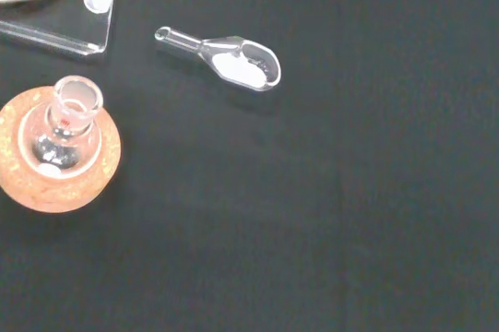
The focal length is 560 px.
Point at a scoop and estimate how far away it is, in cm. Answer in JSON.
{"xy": [235, 57], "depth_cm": 45.6}
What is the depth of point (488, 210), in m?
0.536
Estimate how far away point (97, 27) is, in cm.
42.7
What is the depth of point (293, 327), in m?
0.418
